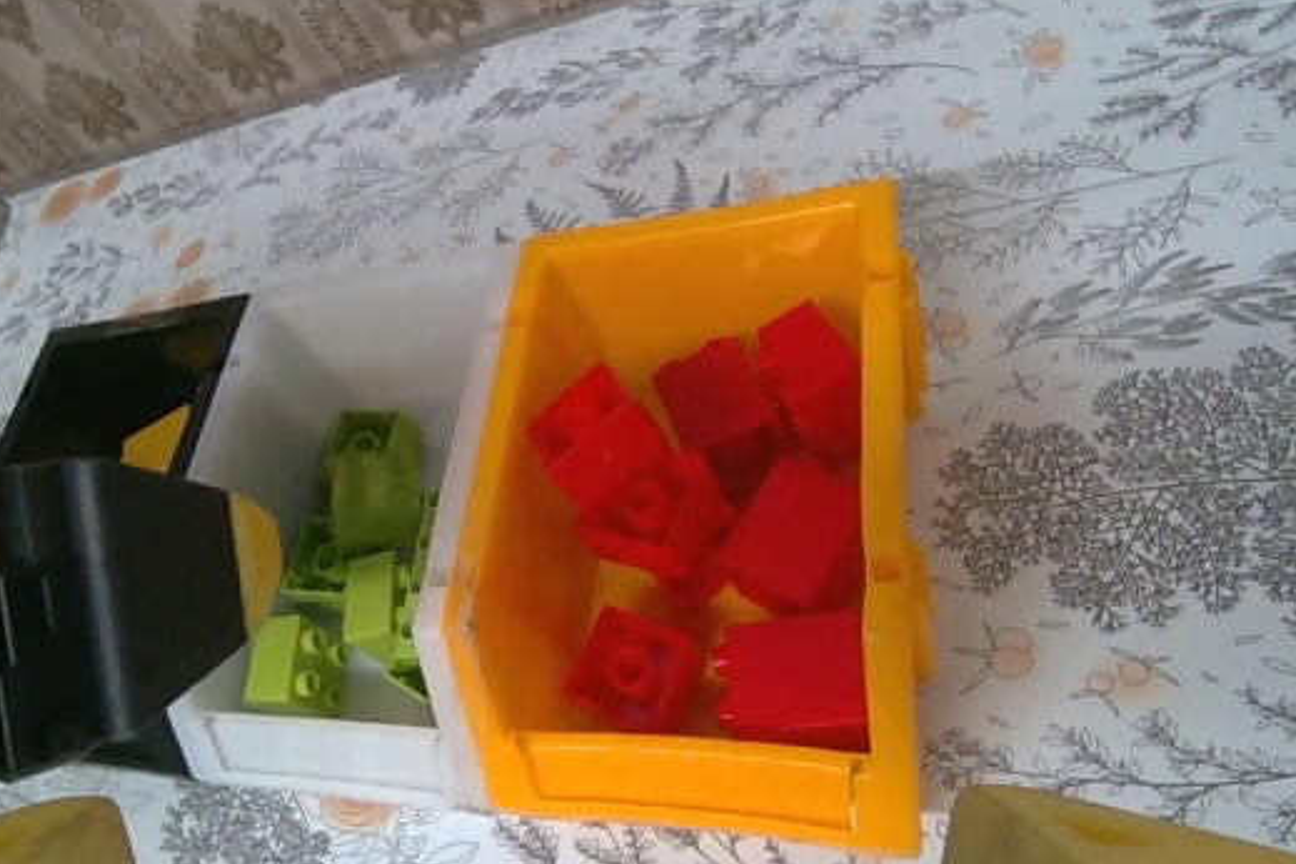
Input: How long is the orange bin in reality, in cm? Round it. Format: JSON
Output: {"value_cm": 18}
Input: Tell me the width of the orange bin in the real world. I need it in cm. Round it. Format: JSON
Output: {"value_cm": 12}
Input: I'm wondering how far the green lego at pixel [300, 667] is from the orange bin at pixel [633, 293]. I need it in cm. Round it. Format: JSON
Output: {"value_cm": 18}
